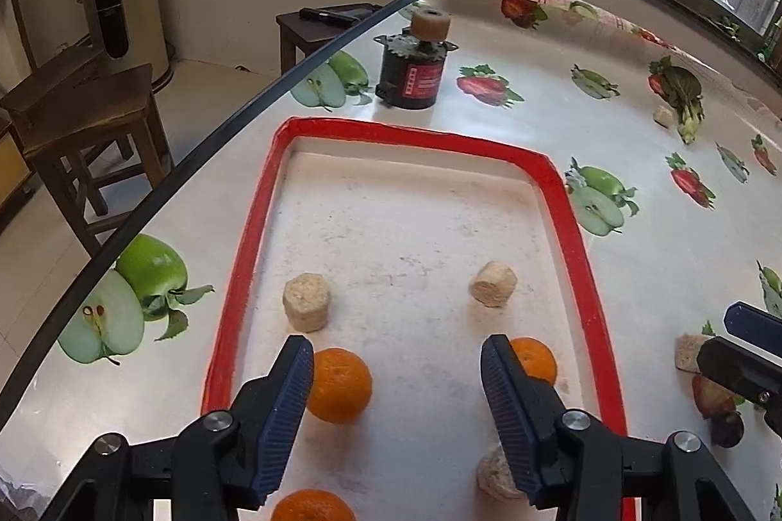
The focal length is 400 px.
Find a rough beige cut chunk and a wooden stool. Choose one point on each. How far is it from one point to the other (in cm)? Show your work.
Rough beige cut chunk: at (307, 295), depth ≈ 19.0 cm
Wooden stool: at (90, 115), depth ≈ 71.9 cm
Offset in the image plane ≈ 78.5 cm
Depth offset = 71.9 − 19.0 = 52.9 cm
Total distance = √(offset in the image plane² + depth offset²) = √(78.5² + 52.9²) = 94.7 cm
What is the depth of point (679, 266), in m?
0.28
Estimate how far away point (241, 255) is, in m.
0.20
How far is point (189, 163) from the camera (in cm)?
25.8
